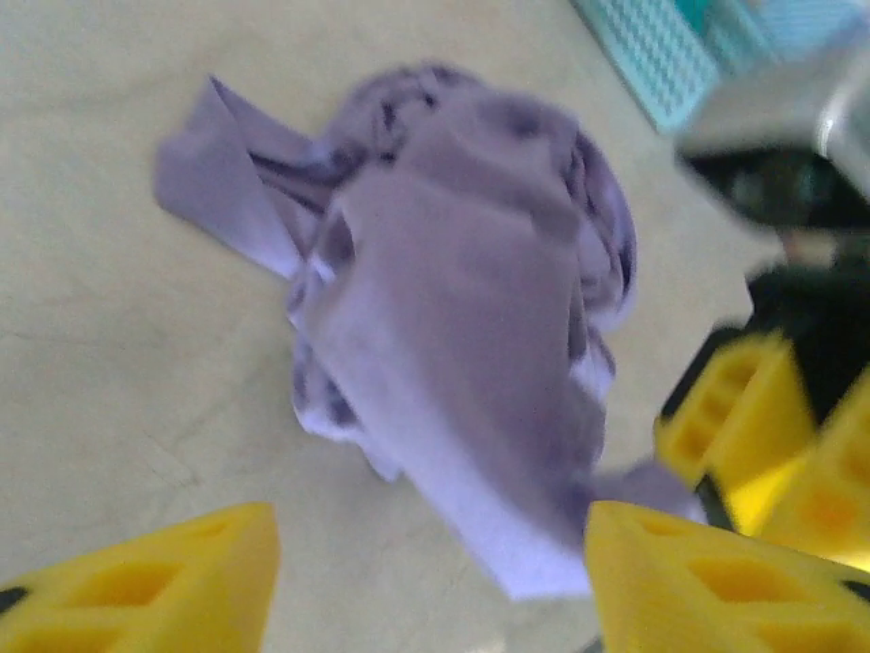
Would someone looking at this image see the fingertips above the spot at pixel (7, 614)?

yes

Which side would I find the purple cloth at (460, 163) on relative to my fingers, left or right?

right

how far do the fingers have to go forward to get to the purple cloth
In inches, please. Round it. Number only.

9

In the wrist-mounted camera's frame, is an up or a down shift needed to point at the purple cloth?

up

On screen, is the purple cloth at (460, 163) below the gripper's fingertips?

no

